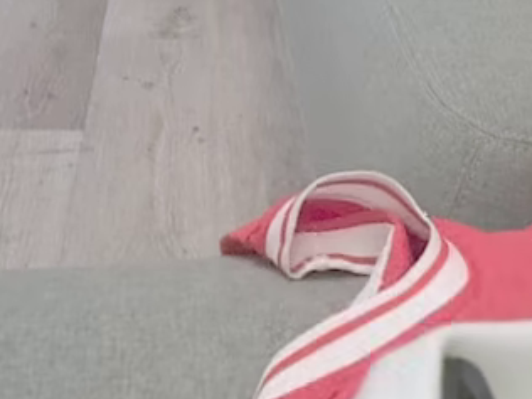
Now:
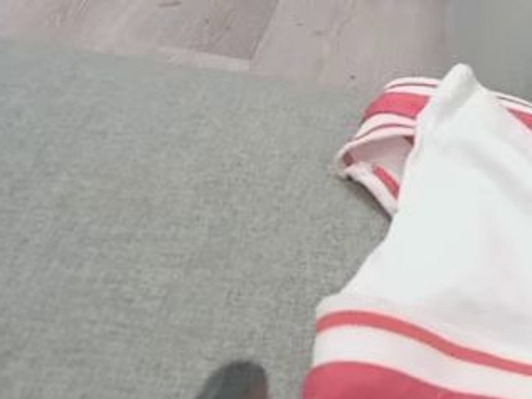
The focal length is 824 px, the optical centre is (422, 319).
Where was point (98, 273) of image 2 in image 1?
out of view
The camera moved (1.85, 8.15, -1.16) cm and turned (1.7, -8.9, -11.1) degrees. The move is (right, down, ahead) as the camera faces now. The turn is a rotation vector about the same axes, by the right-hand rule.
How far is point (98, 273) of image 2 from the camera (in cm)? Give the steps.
Same point in image 1: out of view, so can't triangulate
Depth ≈ 20.3 cm
